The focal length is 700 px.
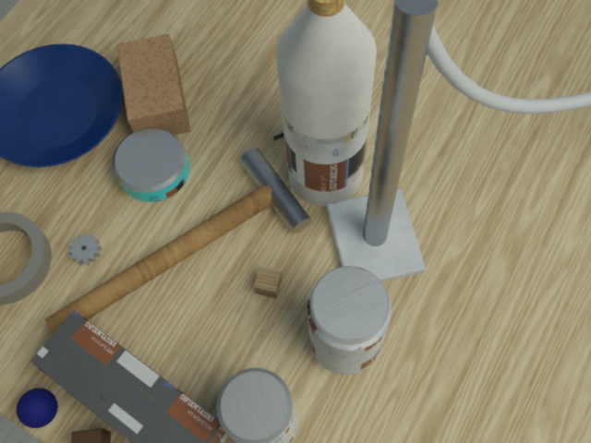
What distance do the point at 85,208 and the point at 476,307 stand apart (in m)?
0.459

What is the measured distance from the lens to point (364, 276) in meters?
0.628

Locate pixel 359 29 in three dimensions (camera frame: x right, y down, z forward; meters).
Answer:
(0.054, -0.161, 0.583)

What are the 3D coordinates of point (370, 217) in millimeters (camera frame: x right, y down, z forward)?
(76, -4, 706)

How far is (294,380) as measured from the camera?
2.395 ft

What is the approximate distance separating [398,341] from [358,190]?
0.183 metres

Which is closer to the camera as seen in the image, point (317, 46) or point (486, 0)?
point (317, 46)

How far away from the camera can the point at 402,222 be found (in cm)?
78.0

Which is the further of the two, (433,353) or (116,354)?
(433,353)

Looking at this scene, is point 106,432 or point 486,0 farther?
point 486,0

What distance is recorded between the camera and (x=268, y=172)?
799 mm

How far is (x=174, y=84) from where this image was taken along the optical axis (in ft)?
2.687

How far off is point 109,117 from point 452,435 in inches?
20.95

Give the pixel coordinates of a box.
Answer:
(152, 85)

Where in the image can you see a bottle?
(326, 100)

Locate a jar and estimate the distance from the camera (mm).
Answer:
(348, 319), 613 mm

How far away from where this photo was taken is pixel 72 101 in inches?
34.41

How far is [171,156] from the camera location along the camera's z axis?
80.2 centimetres

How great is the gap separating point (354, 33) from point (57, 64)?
472 millimetres

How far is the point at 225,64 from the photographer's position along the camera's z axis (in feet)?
2.929

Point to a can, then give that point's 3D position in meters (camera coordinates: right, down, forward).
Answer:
(257, 408), at (-0.033, 0.161, 0.601)
